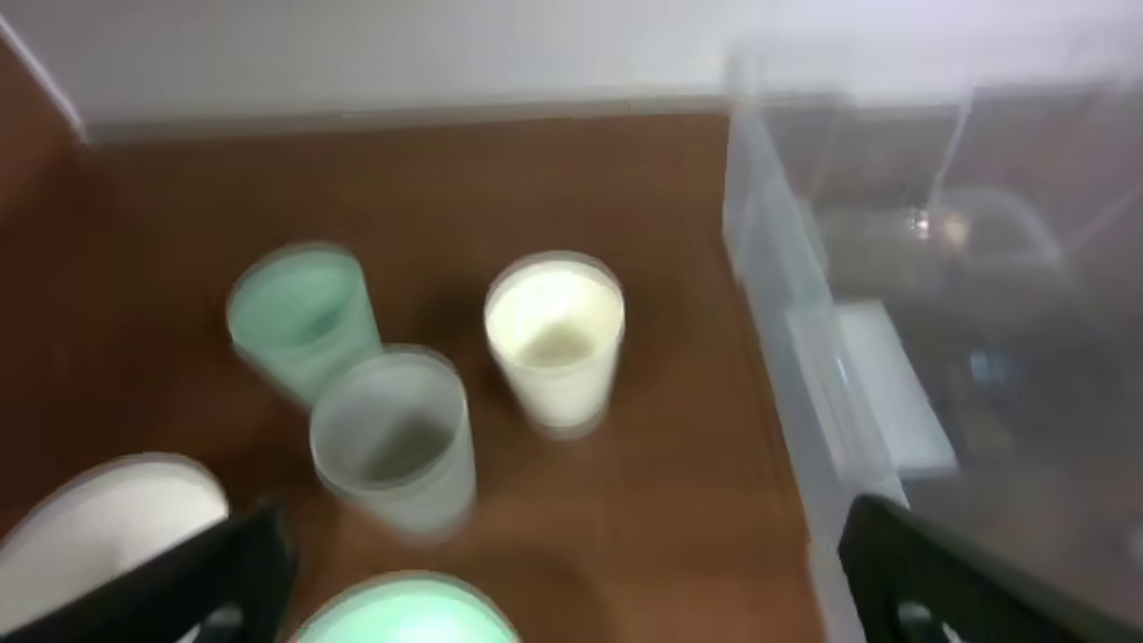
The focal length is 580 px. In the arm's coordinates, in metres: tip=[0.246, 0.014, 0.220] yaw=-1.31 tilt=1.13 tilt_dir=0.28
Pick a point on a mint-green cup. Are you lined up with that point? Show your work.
Mint-green cup: at (402, 613)
Going straight down, the gripper lands: below the image
Gap right in the image: about -0.087 m
Gap up in the image: about 0.030 m
Image right, in the arm's axes = (cos(yaw), sin(yaw)) = (cos(-1.31), sin(-1.31)) = (0.258, -0.966)
Image up, in the arm's axes = (-sin(yaw), cos(yaw)) = (0.966, 0.258)
Move = gap right * image right + gap up * image up = -0.087 * (0.258, -0.966) + 0.030 * (0.966, 0.258) = (0.007, 0.092) m
New position = tip + move = (0.246, 0.014) + (0.007, 0.092) = (0.253, 0.106) m
Length of the move = sqrt(0.007^2 + 0.092^2) = 0.092 m
Lined up (within 0.02 m)? 0.092 >= 0.02, so no
